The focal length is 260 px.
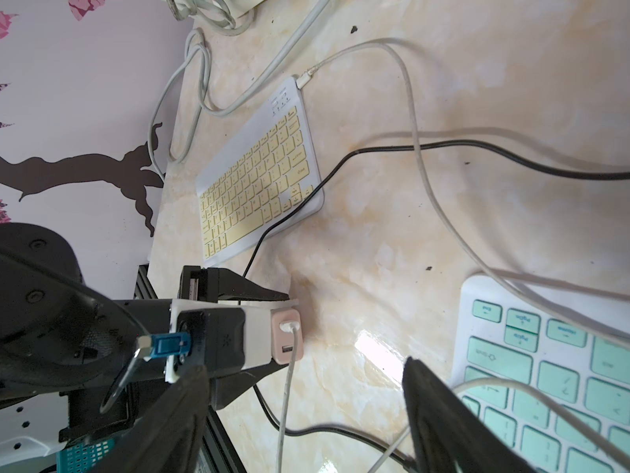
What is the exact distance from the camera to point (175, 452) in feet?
0.240

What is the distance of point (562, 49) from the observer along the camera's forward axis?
15.1 cm

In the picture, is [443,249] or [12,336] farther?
[443,249]

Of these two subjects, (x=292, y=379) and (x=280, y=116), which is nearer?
(x=292, y=379)

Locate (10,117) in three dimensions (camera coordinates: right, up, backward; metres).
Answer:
(-0.517, 0.188, -0.415)

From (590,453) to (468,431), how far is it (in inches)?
5.04

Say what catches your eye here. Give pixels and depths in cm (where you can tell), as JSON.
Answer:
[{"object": "mint keyboard", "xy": [571, 368], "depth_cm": 14.3}, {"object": "white cable", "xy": [415, 131]}, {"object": "yellow keyboard", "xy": [257, 176], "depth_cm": 32.9}]

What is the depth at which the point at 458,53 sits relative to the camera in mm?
185

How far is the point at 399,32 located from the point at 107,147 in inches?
23.01

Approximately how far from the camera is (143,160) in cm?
57.2

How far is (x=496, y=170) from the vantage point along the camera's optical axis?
0.169m

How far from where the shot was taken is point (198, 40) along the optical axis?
0.471m

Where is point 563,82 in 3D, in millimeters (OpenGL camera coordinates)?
(137, 80, -151)

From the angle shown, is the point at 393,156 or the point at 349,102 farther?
the point at 349,102

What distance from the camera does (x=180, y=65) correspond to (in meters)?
0.550

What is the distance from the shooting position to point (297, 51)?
11.61 inches

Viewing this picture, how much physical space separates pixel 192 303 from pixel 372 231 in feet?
0.475

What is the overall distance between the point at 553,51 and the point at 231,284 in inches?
10.21
